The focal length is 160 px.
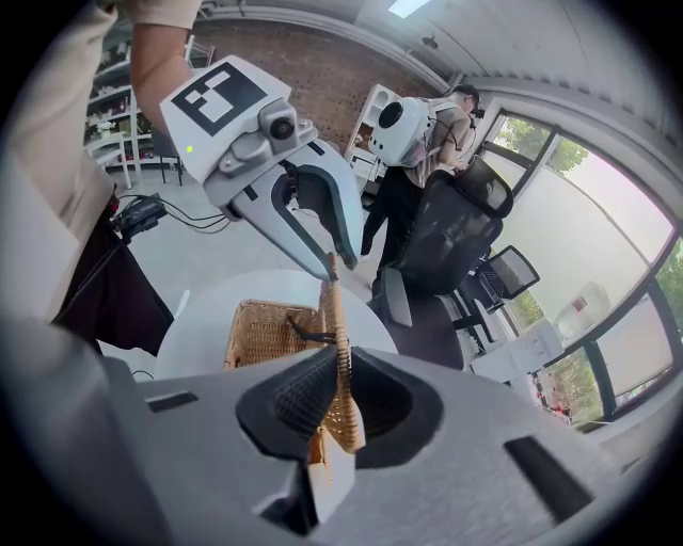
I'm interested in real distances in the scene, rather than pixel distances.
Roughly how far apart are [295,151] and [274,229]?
0.075m

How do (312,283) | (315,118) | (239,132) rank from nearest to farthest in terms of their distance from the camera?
(239,132) < (312,283) < (315,118)

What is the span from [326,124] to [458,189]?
3.053 meters

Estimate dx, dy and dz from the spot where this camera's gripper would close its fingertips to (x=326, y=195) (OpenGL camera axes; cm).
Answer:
(-1.1, 12.6, -4.9)

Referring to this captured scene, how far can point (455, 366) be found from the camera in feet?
2.031

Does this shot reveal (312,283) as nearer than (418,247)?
Yes

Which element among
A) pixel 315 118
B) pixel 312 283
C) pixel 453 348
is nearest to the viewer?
pixel 312 283

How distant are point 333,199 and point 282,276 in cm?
32.1

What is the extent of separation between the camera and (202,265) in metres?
1.079

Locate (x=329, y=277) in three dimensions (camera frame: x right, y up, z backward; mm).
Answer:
(-11, -8, -126)

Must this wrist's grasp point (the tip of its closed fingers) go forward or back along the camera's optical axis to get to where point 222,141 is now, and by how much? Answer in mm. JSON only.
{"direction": "back", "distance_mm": 20}

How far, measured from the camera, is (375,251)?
2.001 meters

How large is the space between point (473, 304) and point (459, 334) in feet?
3.899

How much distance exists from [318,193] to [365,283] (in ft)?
4.716

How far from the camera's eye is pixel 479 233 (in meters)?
0.671

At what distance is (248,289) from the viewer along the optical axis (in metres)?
0.345

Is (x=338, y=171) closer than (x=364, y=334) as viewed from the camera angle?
Yes

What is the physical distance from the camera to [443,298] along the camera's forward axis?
1890mm

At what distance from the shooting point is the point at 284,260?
4.547 ft

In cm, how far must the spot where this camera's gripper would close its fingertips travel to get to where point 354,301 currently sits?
33.1

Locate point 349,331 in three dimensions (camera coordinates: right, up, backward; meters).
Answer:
(0.015, -0.156, -0.375)

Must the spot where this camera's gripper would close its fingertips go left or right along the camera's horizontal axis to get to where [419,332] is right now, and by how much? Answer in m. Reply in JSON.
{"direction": "right", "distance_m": 0.370}

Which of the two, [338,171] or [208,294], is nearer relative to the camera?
[338,171]

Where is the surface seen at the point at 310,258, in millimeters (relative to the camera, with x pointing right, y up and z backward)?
(-25, 7, -120)

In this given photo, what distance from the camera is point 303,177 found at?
0.460ft

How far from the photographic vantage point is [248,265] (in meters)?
1.224

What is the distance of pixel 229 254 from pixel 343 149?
9.525 ft
